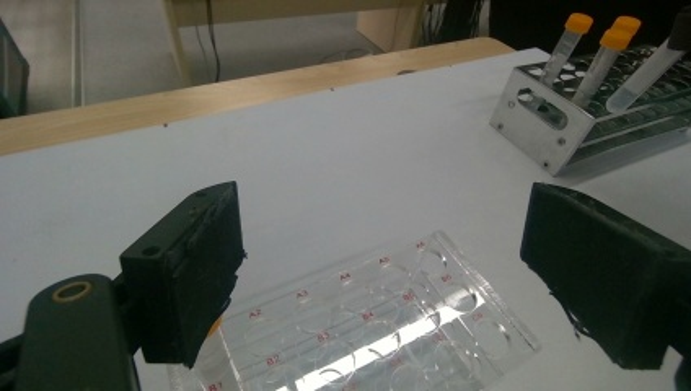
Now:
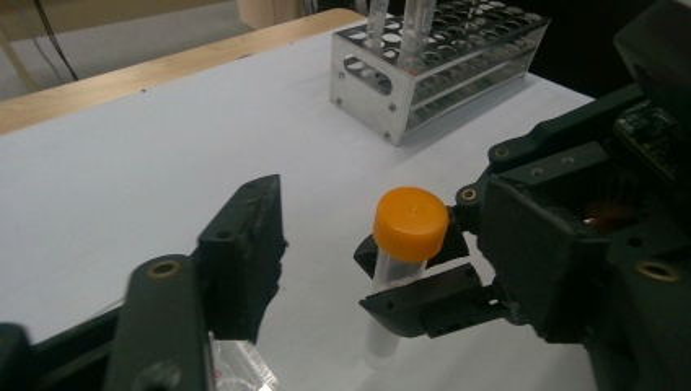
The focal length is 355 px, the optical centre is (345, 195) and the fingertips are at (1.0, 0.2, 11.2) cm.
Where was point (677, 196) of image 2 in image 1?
out of view
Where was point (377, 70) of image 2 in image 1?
[551, 106]
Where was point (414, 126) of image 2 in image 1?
[575, 161]
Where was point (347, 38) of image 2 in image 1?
[528, 73]
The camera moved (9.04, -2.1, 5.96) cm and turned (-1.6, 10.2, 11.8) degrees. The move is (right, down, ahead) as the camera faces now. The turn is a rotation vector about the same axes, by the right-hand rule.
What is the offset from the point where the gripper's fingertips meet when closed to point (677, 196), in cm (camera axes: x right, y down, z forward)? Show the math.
In image 1: out of view, so can't triangulate
Depth by eye ≈ 9.6 cm
Right of the camera = (x − centre x) × depth ÷ focal length = (677 − 345) × 9.6 ÷ 355 = 9.0 cm
Down from the camera = (y − centre y) × depth ÷ focal length = (196 − 195) × 9.6 ÷ 355 = 0.0 cm
From the fingertips = (right, down, depth) − fingertips = (9.0, 0.0, 9.6) − (1.0, 0.2, 11.2) = (8.0, -0.2, -1.6) cm
Is that point where the fingertips would close? no
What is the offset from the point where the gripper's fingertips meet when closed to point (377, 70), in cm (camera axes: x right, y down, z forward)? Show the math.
In image 1: (551, 106)
Lens distortion: small
Without the rotation = (551, 106) rotated by (1.6, -10.2, -11.8) degrees = (454, 71)
Disparity in x = 454 − 377 = 77 px
Pixels from centre = 454 − 345 = 109 px
Depth = (focal length × move right − pixels from centre × move ahead) ÷ disparity = (355 × 9.04 − 109 × 5.96) ÷ 77 = (3209.2 − 649.64) ÷ 77 = 2559.56 ÷ 77 = 33.2 cm
Right of the camera = (x − centre x) × depth ÷ focal length = (377 − 345) × 33.2 ÷ 355 = 3.0 cm
Down from the camera = (y − centre y) × depth ÷ focal length = (70 − 195) × 33.2 ÷ 355 = -11.7 cm
From the fingertips = (right, down, depth) − fingertips = (3.0, -11.7, 33.2) − (1.0, 0.2, 11.2) = (2.0, -11.9, 22.0) cm
Is that point where the fingertips would close? no
